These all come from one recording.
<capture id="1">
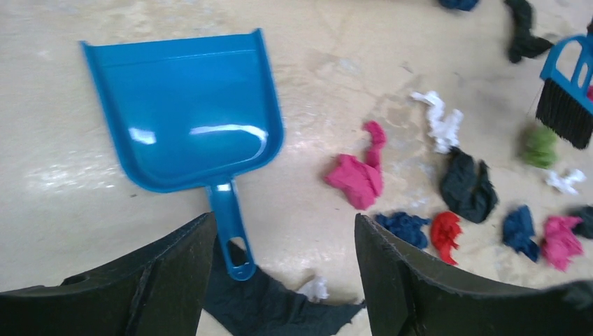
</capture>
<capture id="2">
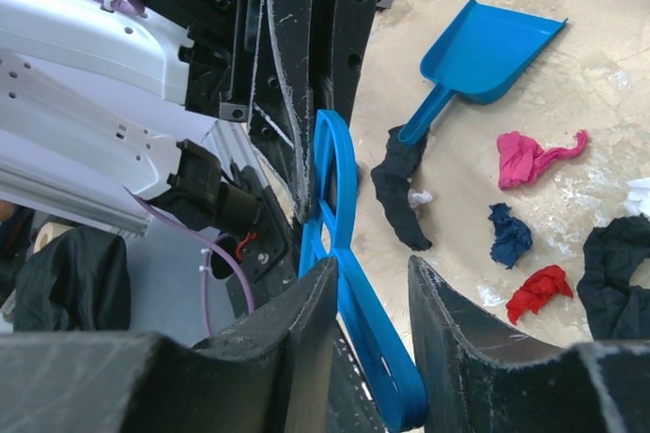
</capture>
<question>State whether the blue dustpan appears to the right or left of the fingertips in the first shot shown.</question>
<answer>Left</answer>
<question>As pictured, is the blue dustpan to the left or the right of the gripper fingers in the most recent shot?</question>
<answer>Right</answer>
